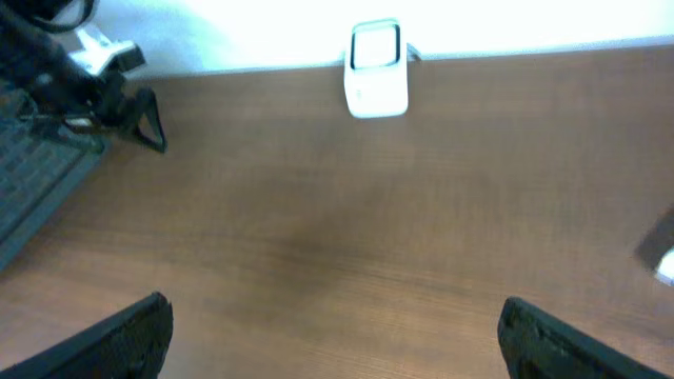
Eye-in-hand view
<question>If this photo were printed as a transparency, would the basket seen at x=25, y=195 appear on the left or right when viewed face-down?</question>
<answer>right</answer>
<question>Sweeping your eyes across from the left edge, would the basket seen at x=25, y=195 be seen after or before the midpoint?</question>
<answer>before</answer>
